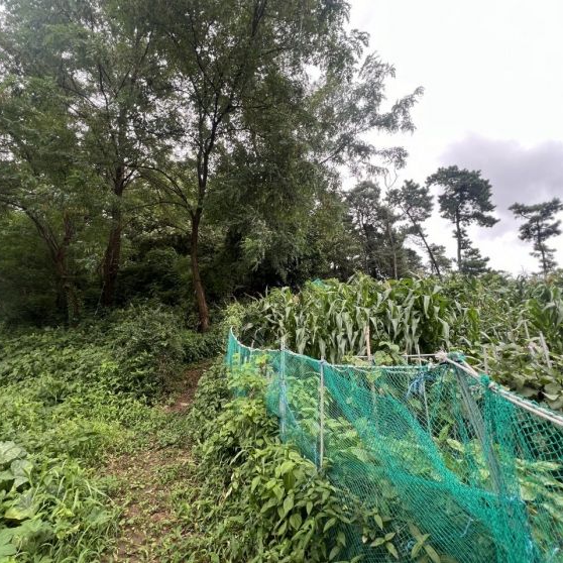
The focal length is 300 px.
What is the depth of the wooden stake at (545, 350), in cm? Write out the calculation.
Edges: (540, 331), (550, 369)
Real size ≈ 27.7 cm
Size in pixels = √((550 − 540)² + (369 − 331)²) = 39 px
Depth = focal length × real size / size in pixels = 300 × 27.7 / 39 = 213.1 cm
